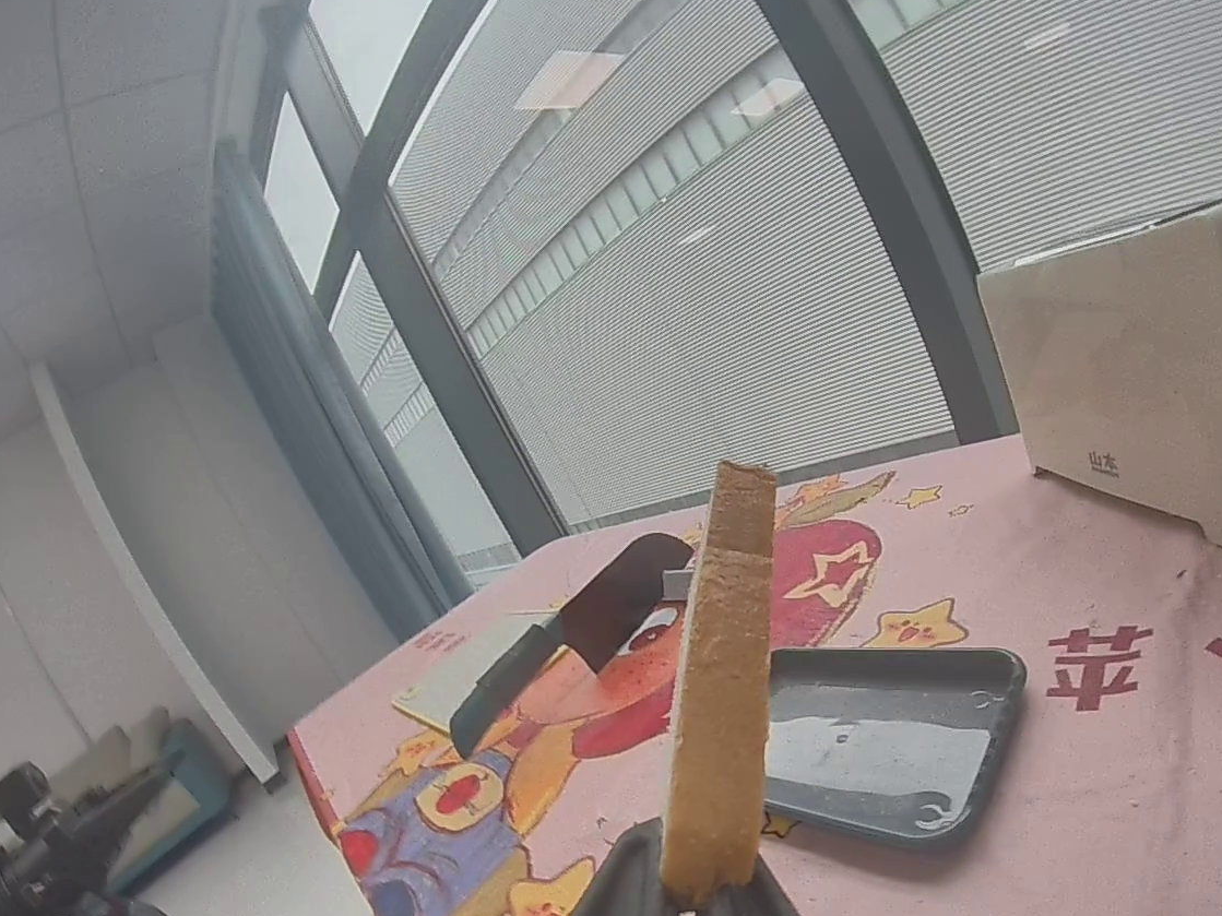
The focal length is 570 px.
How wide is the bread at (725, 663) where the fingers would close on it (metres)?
0.013

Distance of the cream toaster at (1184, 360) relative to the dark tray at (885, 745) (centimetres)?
23.2

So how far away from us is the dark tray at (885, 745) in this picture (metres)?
0.239

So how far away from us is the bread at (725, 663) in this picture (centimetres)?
8.1

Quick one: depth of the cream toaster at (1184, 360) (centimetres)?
20.9

